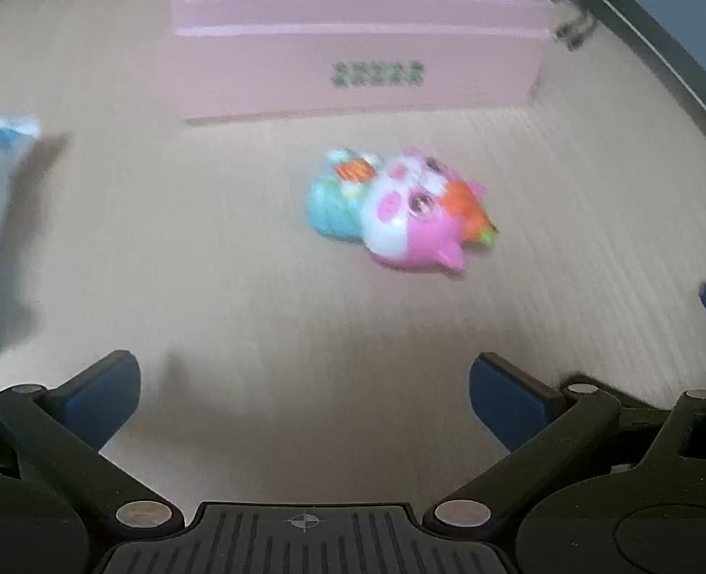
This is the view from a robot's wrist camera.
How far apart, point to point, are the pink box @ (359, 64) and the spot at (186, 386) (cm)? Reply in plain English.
Best guess: 17.1cm.
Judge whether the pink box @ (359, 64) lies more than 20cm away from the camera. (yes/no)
Yes.
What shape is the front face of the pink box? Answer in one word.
Rectangular
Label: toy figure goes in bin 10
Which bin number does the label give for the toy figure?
Bin 10
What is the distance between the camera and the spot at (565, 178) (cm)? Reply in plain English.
Looks like 27.1cm.
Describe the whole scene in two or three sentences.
A colourful toy figure with a pink and white animal-like face and a light blue body lies on its side on a pale wooden surface. A pink box with green markings stands behind it, and part of a light-coloured object shows at the left edge. The open black fingers of a gripper are at the bottom of the view.
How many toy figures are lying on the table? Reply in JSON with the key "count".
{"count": 1}
